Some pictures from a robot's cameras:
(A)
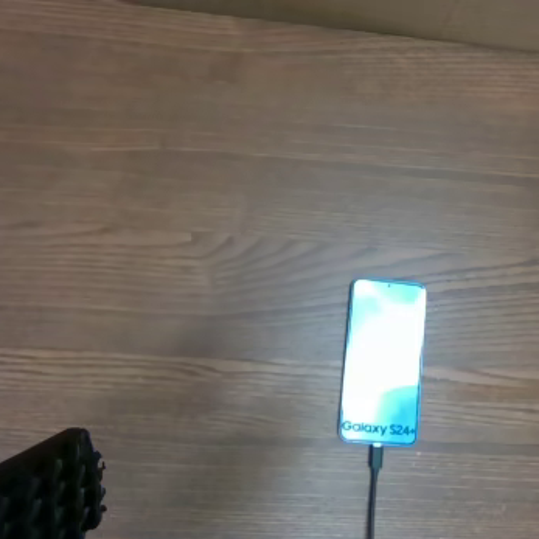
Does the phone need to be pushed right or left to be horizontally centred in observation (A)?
Left.
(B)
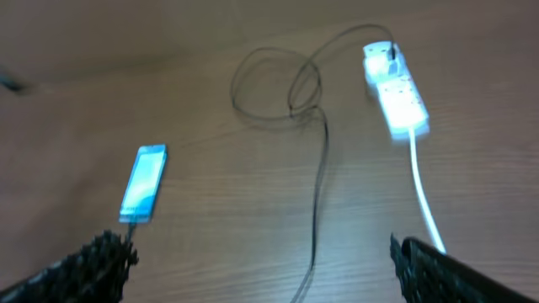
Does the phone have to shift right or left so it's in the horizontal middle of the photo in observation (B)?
Right.
